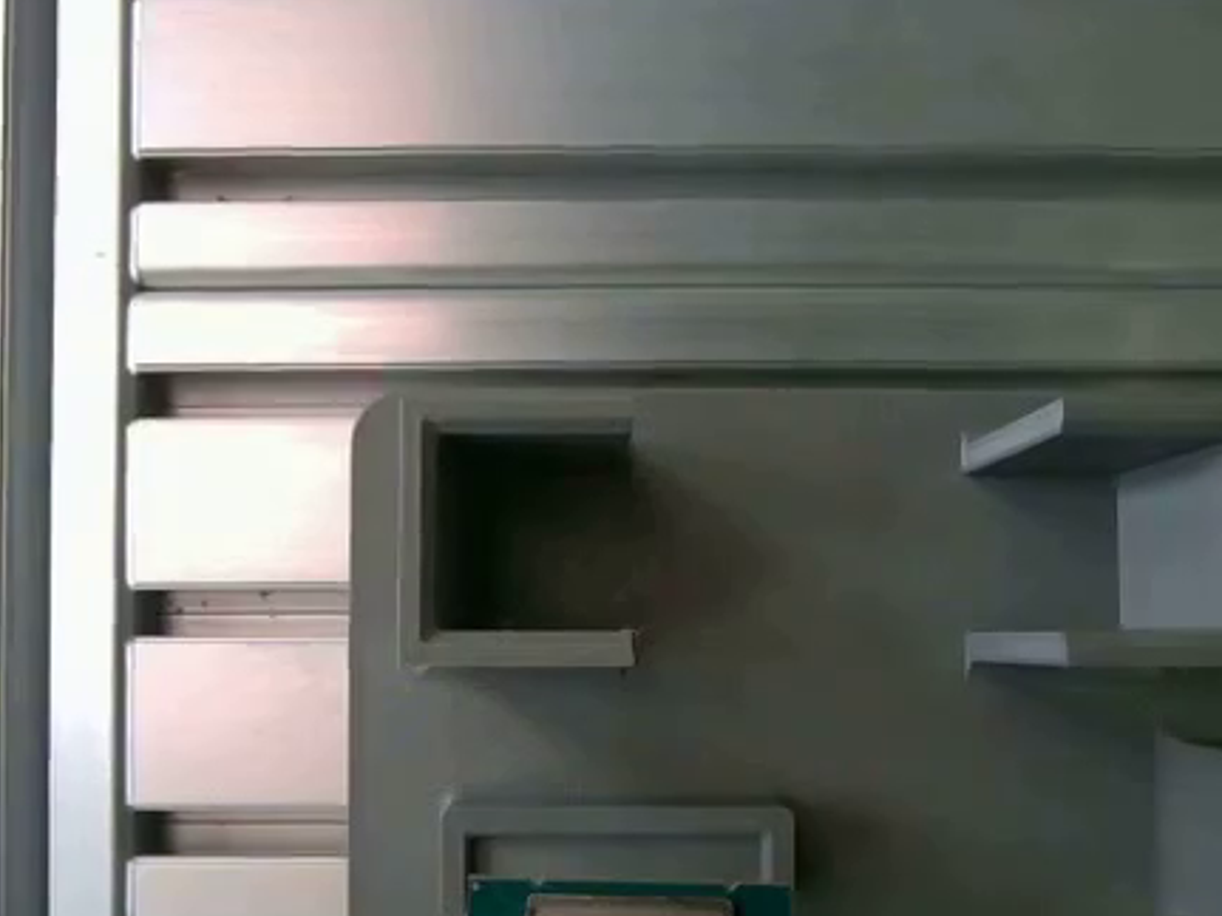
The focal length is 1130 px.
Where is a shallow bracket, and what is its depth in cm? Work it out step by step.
Location: (1197, 480)
Opposite edges: (1124, 405), (1128, 666)
Apparent size = √((1128 − 1124)² + (666 − 405)²) = 261 px
Actual size ≈ 3.8 cm
Depth = focal length × actual size / apparent size = 1130 × 3.8 / 261 = 16.5 cm
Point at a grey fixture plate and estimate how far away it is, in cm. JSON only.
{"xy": [820, 562], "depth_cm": 19.7}
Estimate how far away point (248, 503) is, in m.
0.205
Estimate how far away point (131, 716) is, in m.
0.204
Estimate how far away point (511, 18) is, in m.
0.207
